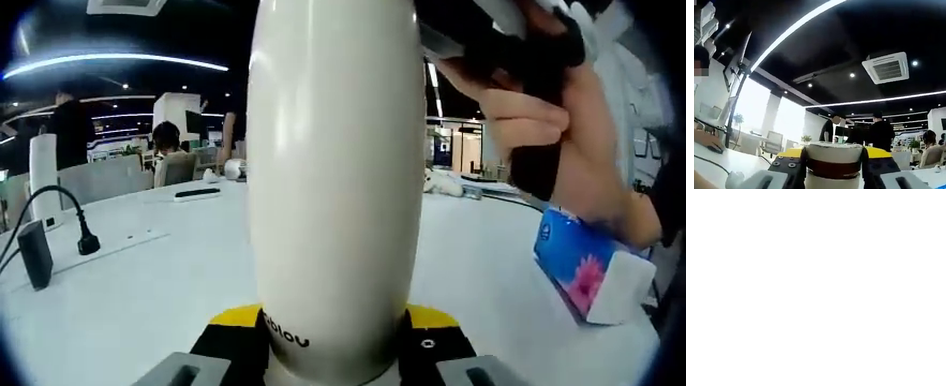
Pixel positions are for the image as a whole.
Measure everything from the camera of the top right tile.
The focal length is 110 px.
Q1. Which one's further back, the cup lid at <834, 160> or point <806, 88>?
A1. point <806, 88>

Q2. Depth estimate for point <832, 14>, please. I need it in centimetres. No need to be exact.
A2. 163 cm

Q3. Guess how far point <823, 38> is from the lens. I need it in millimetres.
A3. 2212 mm

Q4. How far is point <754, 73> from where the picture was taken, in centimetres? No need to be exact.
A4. 389 cm

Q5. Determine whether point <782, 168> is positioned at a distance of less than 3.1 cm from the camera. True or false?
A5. false

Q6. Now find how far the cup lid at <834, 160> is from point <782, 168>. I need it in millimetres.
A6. 45 mm

